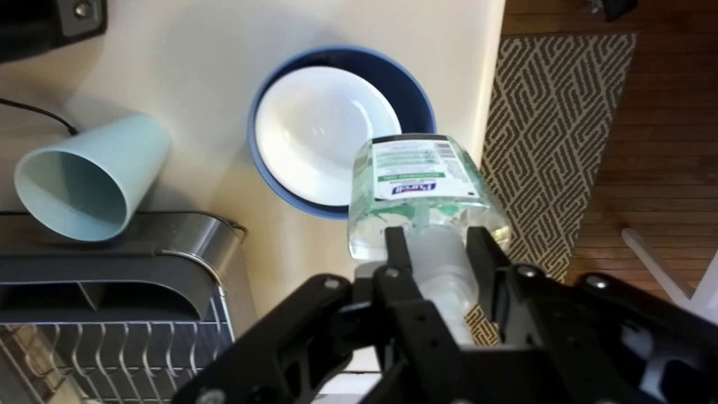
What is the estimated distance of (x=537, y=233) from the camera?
5.409 feet

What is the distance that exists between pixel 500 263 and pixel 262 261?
0.436 m

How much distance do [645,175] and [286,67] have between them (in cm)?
161.1

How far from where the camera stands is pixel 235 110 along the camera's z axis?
42.7 centimetres

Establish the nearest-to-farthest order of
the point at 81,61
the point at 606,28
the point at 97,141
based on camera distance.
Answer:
the point at 97,141 → the point at 81,61 → the point at 606,28

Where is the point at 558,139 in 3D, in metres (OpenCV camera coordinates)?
(0.685, -0.225, 1.429)

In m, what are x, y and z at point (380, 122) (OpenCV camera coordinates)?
(0.017, -0.072, 0.361)

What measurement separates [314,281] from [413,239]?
0.054 metres

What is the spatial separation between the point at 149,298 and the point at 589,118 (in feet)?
4.728

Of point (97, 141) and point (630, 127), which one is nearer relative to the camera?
point (97, 141)

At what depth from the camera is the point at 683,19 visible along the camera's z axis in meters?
1.230

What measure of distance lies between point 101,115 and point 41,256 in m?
0.153

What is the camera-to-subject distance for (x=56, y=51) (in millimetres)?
401

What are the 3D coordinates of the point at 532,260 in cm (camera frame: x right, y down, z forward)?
(71.5, 23.4, 172.8)

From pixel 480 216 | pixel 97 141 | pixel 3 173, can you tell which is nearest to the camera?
pixel 480 216

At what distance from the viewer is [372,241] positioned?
18.0cm

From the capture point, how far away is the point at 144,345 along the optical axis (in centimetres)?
53.1

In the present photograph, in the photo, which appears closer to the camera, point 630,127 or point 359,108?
point 359,108

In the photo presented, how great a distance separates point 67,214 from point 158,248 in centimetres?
8.4

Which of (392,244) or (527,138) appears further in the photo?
(527,138)

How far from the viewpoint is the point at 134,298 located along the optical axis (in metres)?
0.394

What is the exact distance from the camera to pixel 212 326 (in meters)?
0.512

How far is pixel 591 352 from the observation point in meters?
0.085
